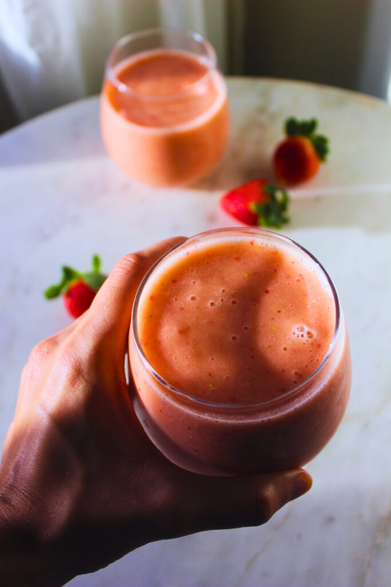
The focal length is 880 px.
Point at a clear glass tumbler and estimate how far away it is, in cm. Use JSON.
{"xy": [245, 422], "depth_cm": 33.0}
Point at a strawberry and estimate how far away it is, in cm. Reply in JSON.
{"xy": [257, 203], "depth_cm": 53.0}
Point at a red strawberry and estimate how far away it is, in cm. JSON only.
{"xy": [299, 152], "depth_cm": 54.6}
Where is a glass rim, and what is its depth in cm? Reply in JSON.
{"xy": [251, 404], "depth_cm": 31.9}
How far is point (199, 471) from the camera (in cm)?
36.7
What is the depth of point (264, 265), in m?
0.378
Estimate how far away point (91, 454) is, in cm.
36.7
